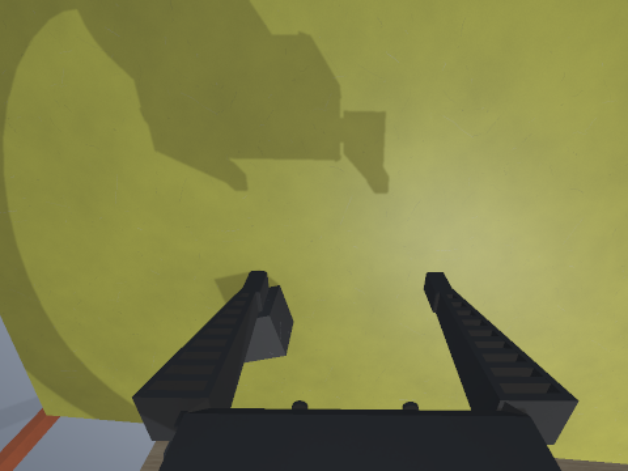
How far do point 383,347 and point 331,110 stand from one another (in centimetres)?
22.6

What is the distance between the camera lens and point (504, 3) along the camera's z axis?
18.2cm

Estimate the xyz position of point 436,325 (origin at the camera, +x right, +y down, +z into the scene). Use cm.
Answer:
(11.8, 8.6, 28.7)

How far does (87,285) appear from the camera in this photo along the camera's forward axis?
0.30 meters

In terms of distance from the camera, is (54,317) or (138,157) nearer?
(138,157)

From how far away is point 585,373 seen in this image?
0.30 m

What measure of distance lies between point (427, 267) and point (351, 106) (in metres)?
0.15

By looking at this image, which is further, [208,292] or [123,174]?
[208,292]

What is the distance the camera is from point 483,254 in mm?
252

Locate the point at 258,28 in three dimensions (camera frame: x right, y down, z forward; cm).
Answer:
(-3.5, -13.4, 20.2)

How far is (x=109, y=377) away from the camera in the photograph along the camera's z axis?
35.4 centimetres

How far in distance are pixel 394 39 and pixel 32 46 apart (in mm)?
243

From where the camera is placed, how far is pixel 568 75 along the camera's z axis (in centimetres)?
19.4

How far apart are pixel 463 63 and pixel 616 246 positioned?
0.655 feet

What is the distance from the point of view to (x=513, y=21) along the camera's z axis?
0.18 meters

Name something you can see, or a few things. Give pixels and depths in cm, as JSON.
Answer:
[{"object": "cube", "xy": [271, 329], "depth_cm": 25.0}]

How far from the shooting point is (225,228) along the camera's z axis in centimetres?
26.5

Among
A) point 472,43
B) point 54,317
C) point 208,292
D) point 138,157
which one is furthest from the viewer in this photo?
point 54,317
